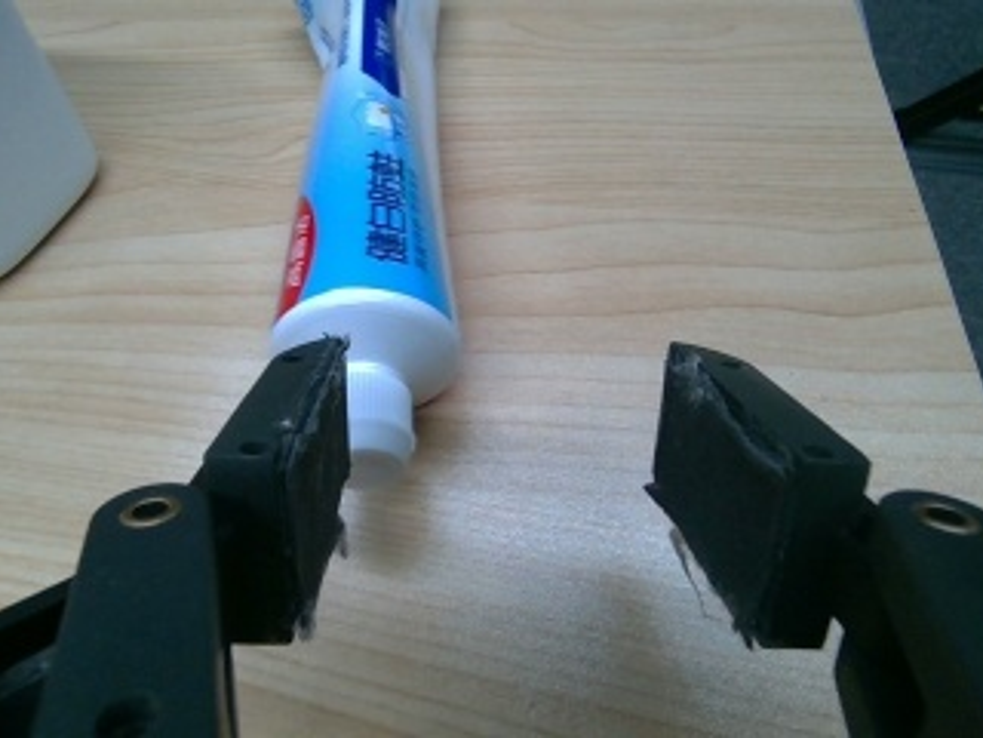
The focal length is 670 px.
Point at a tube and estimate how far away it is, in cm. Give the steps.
Pixel: (367, 275)
Endpoints: (290, 244), (443, 244)
Size in pixels = 443 - 290 = 153 px
True size: about 3.0 cm
Depth = focal length * true size / size in pixels = 670 * 3.0 / 153 = 13.1 cm
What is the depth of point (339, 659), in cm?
12.1
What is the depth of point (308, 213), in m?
0.134
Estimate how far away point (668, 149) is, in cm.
19.2
